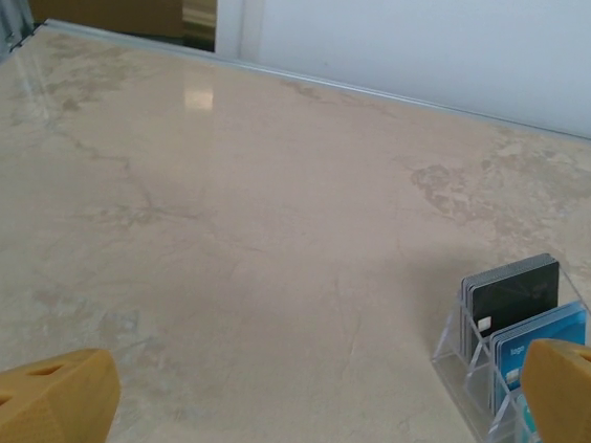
Along the approach direction, how far is the card holder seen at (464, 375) past the fingertips?
[1] 102 mm
[2] 147 mm
Answer: [2] 147 mm
Per the end effector's camera, does it need to go up or down to point at the card holder?
[1] up
[2] down
Answer: [2] down
side-to-side offset of the card holder from fingertips
[1] left by 110 mm
[2] right by 110 mm
Answer: [2] right by 110 mm
